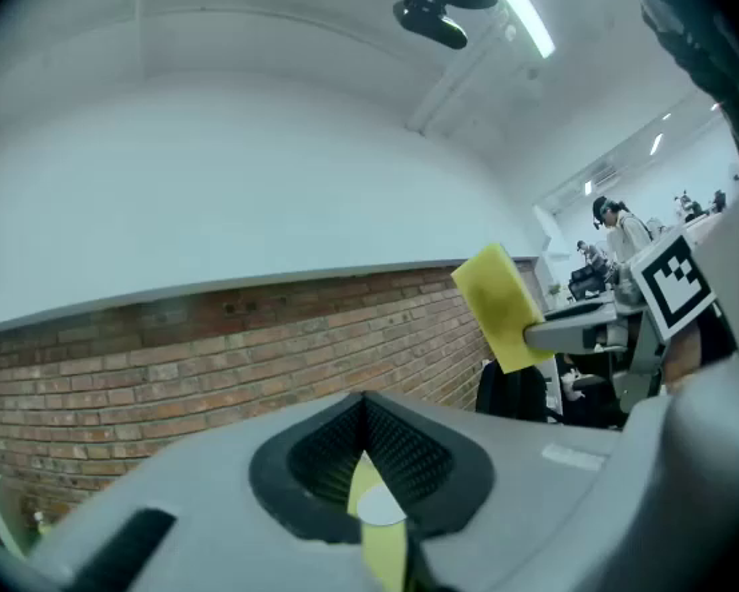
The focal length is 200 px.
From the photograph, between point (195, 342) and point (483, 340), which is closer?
point (195, 342)

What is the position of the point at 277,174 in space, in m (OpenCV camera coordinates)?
(-0.369, -0.499, 0.699)

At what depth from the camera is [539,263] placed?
2.213 meters

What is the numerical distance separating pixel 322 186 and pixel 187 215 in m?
0.538

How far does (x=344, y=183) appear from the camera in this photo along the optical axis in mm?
857

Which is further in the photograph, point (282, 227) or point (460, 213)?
point (460, 213)

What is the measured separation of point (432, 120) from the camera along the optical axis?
4.673 feet

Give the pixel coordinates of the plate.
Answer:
[382, 503]

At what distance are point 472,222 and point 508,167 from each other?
190.0cm

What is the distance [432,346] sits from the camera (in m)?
0.981

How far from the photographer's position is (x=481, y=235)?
1370mm

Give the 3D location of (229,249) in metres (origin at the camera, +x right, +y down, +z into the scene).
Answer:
(-0.433, -0.147, 0.534)

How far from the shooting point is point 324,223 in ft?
2.402

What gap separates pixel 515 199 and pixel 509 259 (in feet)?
9.939

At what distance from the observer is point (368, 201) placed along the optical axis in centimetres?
89.2

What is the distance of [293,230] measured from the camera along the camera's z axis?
0.661 m

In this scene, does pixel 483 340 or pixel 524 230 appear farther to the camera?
pixel 524 230

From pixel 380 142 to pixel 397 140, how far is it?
21.9cm
